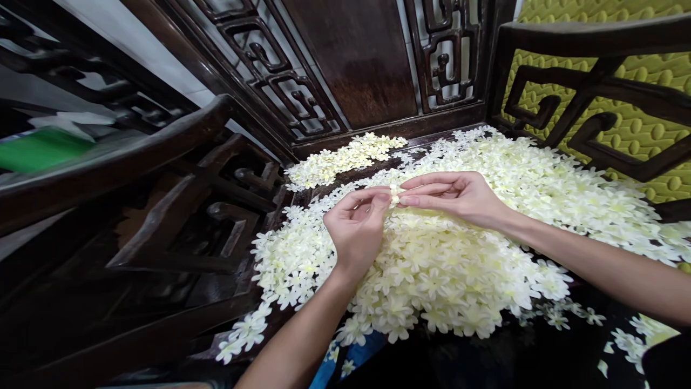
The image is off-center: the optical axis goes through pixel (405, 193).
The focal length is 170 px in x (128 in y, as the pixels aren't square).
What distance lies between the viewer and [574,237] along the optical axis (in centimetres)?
18.6

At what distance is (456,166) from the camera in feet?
1.122

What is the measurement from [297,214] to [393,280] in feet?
0.910

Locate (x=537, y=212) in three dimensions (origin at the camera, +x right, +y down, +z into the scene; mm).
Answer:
(192, 37, 254)

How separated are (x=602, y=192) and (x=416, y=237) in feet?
0.934

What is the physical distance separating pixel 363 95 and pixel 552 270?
0.516 m

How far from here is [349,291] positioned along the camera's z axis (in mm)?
194

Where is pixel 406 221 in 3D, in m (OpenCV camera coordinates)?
(0.002, 0.051, 0.231)

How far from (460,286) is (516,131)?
1.435 feet

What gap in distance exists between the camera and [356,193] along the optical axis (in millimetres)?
203

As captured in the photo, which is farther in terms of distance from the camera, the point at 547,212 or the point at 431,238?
the point at 547,212

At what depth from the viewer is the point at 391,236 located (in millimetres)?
230

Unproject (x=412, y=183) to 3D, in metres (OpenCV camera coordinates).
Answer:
(0.008, -0.015, 0.201)

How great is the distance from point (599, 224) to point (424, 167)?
287 millimetres

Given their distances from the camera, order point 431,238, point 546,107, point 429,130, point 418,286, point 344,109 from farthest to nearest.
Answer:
point 429,130
point 344,109
point 546,107
point 431,238
point 418,286

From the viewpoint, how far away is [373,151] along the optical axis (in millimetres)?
457

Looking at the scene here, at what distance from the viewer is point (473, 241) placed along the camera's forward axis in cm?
21.0

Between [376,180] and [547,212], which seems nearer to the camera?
[547,212]

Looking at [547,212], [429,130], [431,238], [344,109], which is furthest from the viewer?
[429,130]

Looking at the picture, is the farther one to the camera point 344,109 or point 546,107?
point 344,109

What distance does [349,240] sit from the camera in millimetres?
186

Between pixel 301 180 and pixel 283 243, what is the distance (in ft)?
0.669

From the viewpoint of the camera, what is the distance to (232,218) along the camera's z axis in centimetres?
27.8
